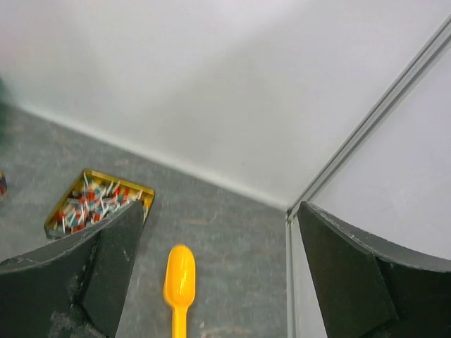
**Is the yellow scoop still farther away than 0.04 m along the line the tool tip is pointing? (yes/no)**
Yes

**need to line the fingers up with the yellow scoop, which way, left or right?**
left

